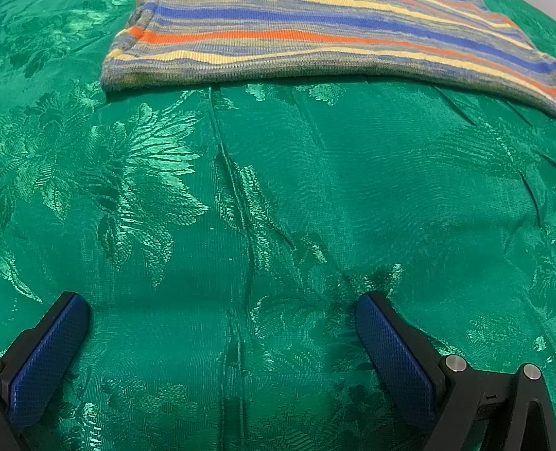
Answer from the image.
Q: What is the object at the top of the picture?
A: It is a piece of striped knit fabric, possibly a garment.
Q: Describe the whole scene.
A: A glossy green cloth with woven leaf designs and several creases fills most of the view. A knit item with blue, orange, yellow and greyish stripes lies across the top. Two dark gripper fingers with blue pads come in at the lower left and lower right.
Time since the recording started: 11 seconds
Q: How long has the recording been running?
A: 11 seconds
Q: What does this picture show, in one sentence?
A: A striped knit item lies on a shiny green cloth with a leafy pattern, with two gripper fingers reaching in from the bottom of the view.
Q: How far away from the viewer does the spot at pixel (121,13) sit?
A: 19.5 cm.
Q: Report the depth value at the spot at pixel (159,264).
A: 9.4 cm.
